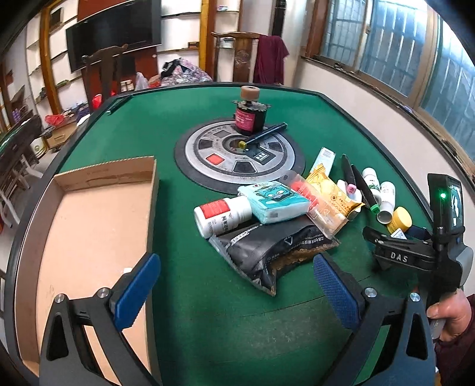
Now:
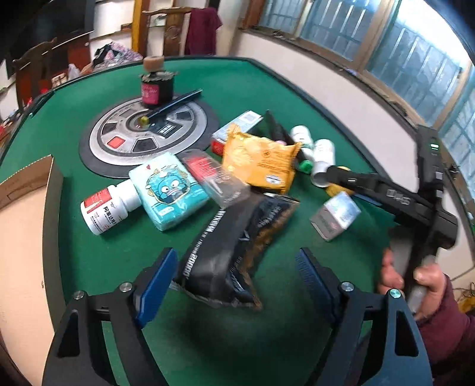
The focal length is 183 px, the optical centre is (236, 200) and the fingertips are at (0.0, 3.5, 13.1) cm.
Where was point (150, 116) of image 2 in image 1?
[248, 142]
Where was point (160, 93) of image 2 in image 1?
[255, 121]
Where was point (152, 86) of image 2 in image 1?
[248, 114]
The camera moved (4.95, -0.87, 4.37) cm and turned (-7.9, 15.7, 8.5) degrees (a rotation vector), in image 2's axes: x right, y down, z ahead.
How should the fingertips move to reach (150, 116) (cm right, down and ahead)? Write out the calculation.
Match in image 1: (248, 142)
Lens distortion: too large to triangulate
Depth by eye ≈ 22.3 cm
Right of the camera ≈ -12.4 cm
Down from the camera ≈ -12.0 cm
From the fingertips = (right, down, depth) - fingertips = (-12.4, -12.0, 22.3) - (0.0, 3.5, 13.1) = (-12.4, -15.5, 9.2) cm
Would the fingertips close on that exact spot? no
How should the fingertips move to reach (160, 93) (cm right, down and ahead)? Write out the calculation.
Match in image 1: (255, 121)
Lens distortion: too large to triangulate
Depth by eye ≈ 23.6 cm
Right of the camera ≈ -12.1 cm
Down from the camera ≈ -17.0 cm
From the fingertips = (right, down, depth) - fingertips = (-12.1, -17.0, 23.6) - (0.0, 3.5, 13.1) = (-12.1, -20.5, 10.5) cm
Would the fingertips close on that exact spot? no
